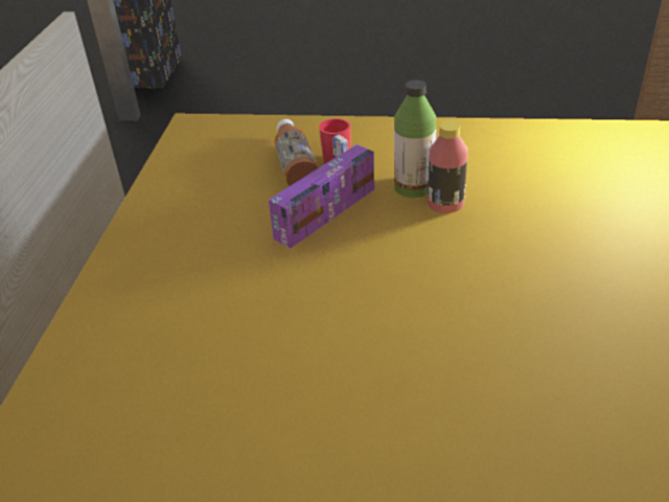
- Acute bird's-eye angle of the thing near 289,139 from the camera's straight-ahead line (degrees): 11
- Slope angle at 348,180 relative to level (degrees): 90
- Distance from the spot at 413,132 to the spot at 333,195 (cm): 15
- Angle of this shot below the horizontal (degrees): 39
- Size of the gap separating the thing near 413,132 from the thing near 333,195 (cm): 3
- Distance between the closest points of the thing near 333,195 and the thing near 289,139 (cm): 4
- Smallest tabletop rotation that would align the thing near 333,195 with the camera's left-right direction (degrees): 48
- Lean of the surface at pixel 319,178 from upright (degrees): 89
